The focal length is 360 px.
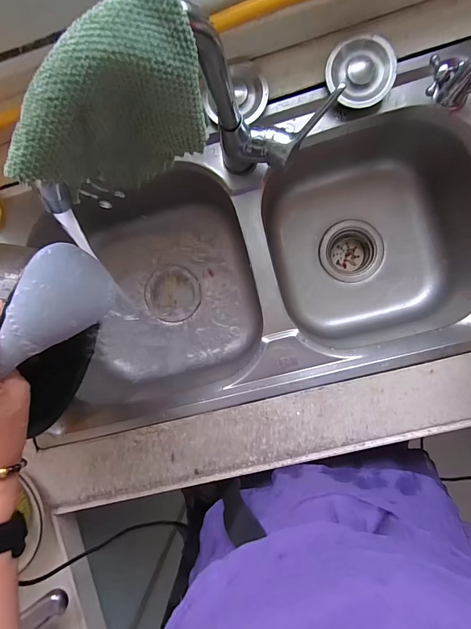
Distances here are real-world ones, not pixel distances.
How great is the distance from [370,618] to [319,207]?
0.564 metres

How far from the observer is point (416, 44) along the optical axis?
450 millimetres

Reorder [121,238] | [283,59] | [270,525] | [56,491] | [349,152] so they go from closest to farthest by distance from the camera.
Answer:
1. [270,525]
2. [283,59]
3. [56,491]
4. [349,152]
5. [121,238]

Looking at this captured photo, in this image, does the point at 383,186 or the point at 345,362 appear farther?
the point at 383,186

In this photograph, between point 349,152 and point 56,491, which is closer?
point 56,491

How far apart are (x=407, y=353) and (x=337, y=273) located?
0.729 feet

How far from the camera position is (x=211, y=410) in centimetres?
49.6

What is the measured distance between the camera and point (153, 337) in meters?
0.686

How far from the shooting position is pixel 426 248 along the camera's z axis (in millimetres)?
611

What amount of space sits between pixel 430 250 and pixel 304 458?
402 mm

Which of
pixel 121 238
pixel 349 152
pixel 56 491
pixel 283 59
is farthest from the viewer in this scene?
pixel 121 238

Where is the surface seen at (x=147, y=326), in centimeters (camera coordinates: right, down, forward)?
(-16.7, 2.3, 68.6)

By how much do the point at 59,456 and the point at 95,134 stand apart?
0.462 m

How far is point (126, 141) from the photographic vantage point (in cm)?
25.2

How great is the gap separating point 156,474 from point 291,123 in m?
0.513

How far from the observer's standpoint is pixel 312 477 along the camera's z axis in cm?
44.8

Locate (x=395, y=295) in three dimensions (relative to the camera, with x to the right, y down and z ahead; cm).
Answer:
(28.1, -3.3, 63.6)

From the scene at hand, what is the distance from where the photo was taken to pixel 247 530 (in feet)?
1.136

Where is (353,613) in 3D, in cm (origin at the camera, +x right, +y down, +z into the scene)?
(6.0, 15.2, 18.4)

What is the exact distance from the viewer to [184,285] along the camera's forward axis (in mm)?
691

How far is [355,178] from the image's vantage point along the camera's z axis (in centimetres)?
60.9

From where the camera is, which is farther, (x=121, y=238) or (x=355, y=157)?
(x=121, y=238)

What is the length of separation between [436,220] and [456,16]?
0.880ft
